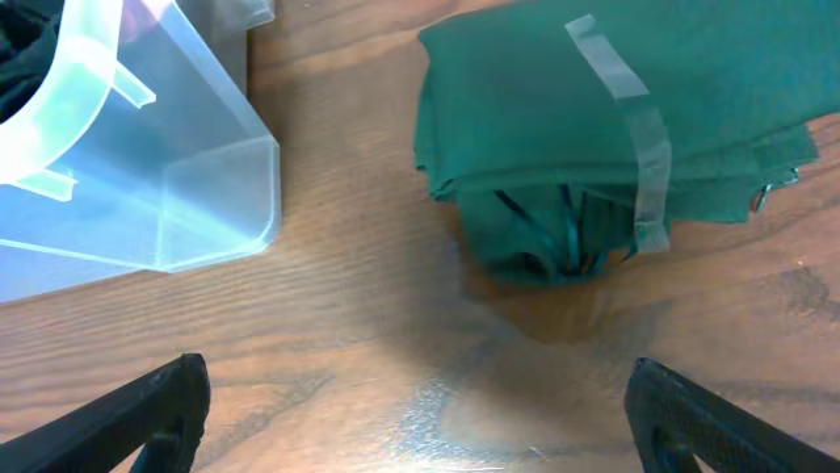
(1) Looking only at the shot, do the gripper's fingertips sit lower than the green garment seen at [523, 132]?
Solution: yes
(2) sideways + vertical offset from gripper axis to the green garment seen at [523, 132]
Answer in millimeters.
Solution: right by 43; up by 37
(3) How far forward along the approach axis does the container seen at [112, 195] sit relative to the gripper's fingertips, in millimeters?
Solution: 83
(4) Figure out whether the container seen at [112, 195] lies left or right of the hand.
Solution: left
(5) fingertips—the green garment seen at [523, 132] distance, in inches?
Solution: 4.6
